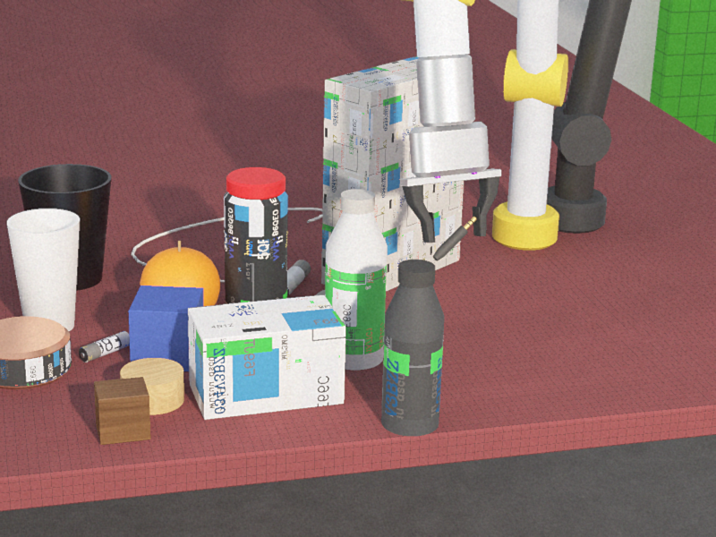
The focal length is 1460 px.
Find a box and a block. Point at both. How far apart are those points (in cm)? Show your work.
Box: at (266, 356), depth ≈ 121.7 cm
Block: at (162, 322), depth ≈ 128.8 cm
Offset across the image ≈ 9.9 cm
Depth offset = 128.8 - 121.7 = 7.1 cm
Straight-line distance = sqrt(offset across the image^2 + depth offset^2) = sqrt(9.9^2 + 7.1^2) = 12.2 cm
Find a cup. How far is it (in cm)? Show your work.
Location: (46, 262)
Edges: (38, 316), (44, 209)
Apparent size = sqrt((44 - 38)^2 + (316 - 209)^2) = 107 px
Real size ≈ 10.2 cm
Depth = focal length * real size / apparent size = 1460 * 10.2 / 107 = 139.2 cm
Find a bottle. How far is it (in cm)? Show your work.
Location: (358, 278)
Edges: (353, 369), (358, 189)
Apparent size = sqrt((358 - 353)^2 + (369 - 189)^2) = 180 px
Real size ≈ 16.3 cm
Depth = focal length * real size / apparent size = 1460 * 16.3 / 180 = 132.2 cm
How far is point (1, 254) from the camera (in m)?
1.553
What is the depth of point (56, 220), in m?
1.378
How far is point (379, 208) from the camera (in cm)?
144.1
